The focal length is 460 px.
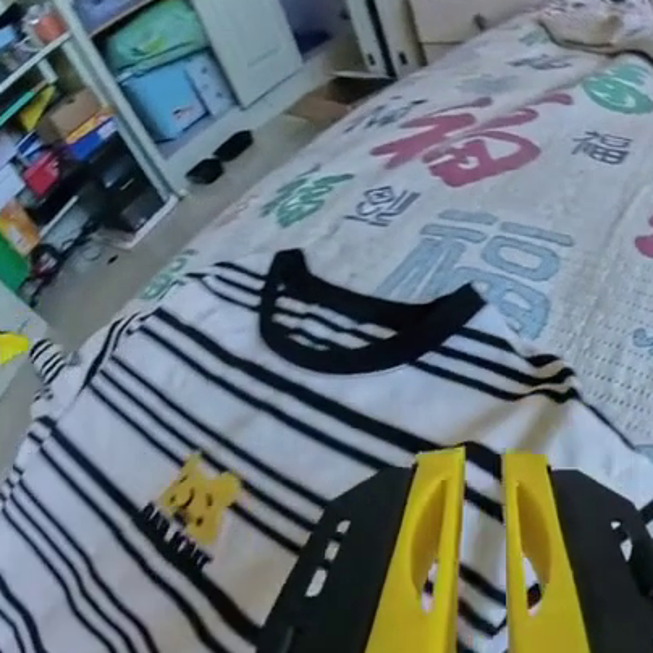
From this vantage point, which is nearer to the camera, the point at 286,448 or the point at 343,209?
the point at 286,448

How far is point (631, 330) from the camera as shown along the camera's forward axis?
27.4cm

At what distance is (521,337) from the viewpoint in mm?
307

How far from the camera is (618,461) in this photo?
0.22 m

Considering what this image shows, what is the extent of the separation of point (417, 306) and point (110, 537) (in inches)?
12.57

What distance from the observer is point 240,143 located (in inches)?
85.57

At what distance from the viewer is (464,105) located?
608 mm

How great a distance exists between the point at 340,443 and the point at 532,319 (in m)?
0.17

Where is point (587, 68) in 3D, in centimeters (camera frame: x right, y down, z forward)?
(36.0, -43.6, 60.4)

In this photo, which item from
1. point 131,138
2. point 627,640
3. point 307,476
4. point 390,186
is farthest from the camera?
point 131,138

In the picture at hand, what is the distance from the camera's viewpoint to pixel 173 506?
0.34m

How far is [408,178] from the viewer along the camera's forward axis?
510mm

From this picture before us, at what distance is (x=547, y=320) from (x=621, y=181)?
206 millimetres

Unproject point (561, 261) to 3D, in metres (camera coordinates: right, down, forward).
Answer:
(0.185, -0.062, 0.342)

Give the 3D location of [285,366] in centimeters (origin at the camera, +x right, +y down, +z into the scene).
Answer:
(-3.4, 3.1, 38.3)

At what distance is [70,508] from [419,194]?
0.46 m

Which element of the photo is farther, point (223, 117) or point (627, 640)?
point (223, 117)

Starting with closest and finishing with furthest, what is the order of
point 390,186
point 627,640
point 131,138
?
1. point 627,640
2. point 390,186
3. point 131,138

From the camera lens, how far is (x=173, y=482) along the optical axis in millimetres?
355

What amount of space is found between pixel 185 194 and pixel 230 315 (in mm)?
1814

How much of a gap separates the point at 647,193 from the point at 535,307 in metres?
0.19

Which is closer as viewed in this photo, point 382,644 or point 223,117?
point 382,644

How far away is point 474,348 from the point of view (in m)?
0.32
